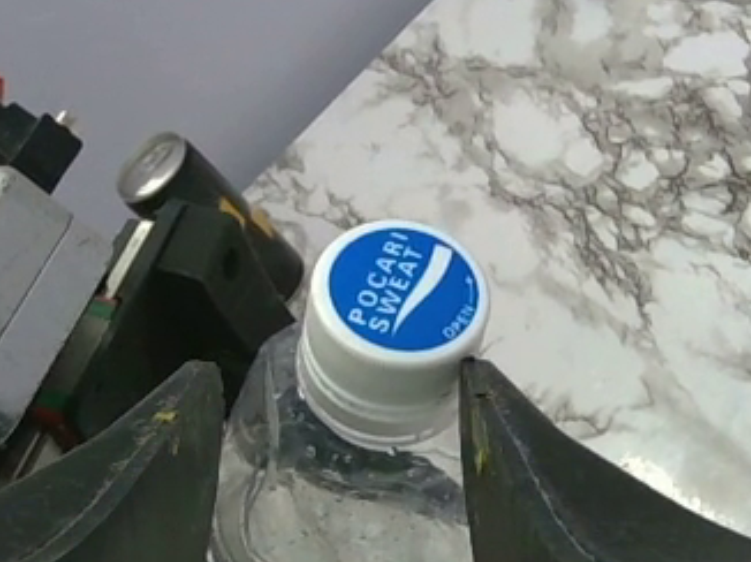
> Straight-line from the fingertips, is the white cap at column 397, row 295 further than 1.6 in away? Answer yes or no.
No.
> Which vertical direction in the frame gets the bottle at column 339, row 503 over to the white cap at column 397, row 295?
Up.
